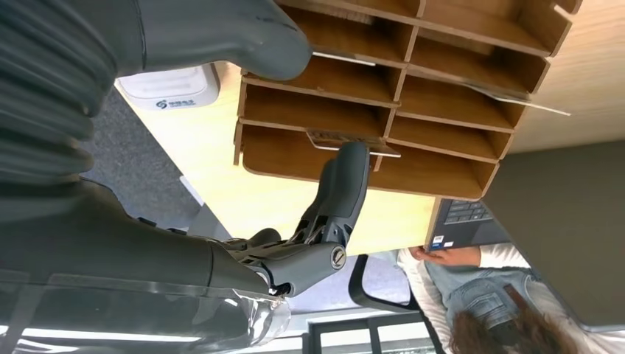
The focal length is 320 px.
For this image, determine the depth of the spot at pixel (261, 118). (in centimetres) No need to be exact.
21 cm

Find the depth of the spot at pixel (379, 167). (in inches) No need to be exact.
10 in

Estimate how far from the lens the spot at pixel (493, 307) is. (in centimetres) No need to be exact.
80 cm

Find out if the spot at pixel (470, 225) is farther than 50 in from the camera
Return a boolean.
false

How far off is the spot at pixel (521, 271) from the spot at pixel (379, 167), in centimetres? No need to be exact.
76 cm

